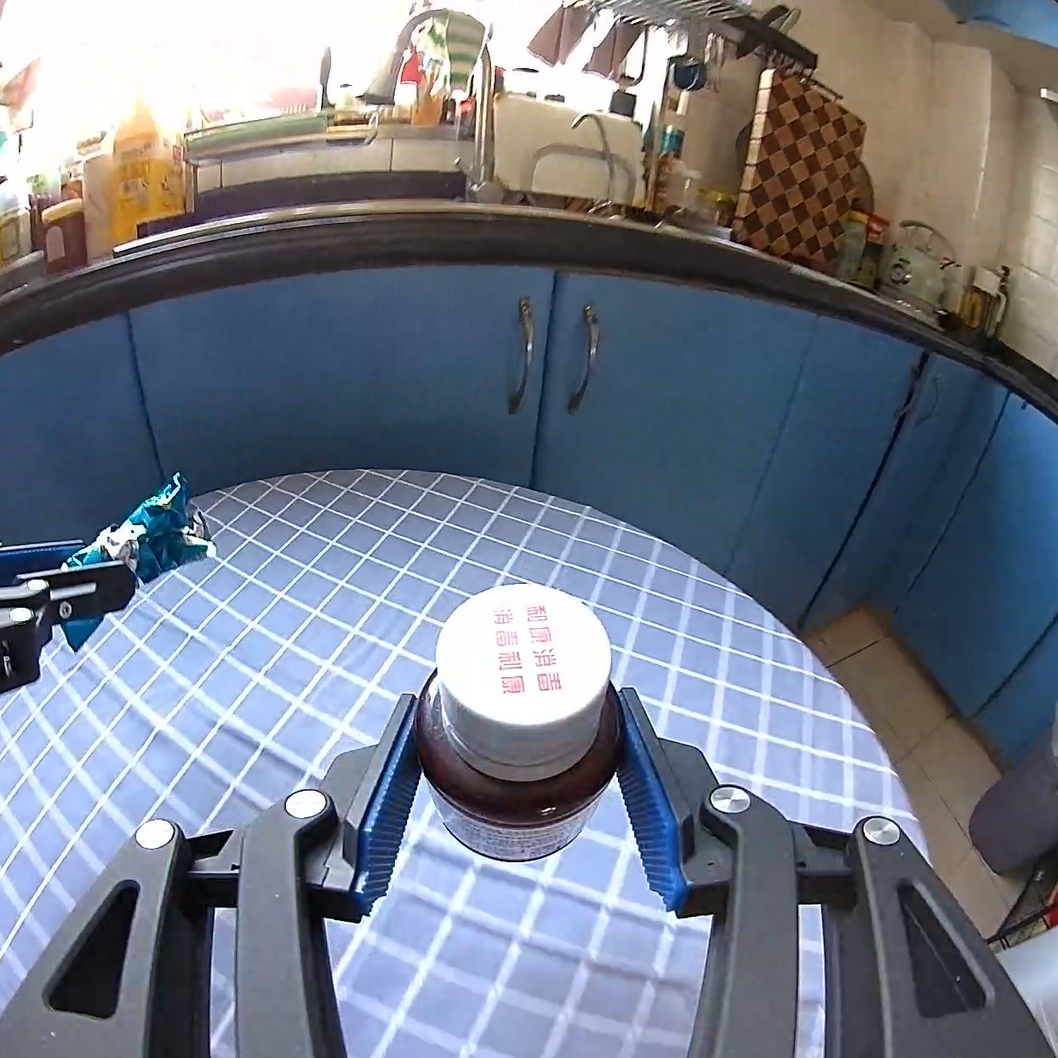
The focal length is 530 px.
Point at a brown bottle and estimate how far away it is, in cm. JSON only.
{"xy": [519, 712], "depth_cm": 7.7}
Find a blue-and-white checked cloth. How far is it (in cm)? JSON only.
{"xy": [548, 977], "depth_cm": 14.9}
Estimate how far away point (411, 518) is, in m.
0.340
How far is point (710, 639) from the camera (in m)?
0.283
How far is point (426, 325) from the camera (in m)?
0.410
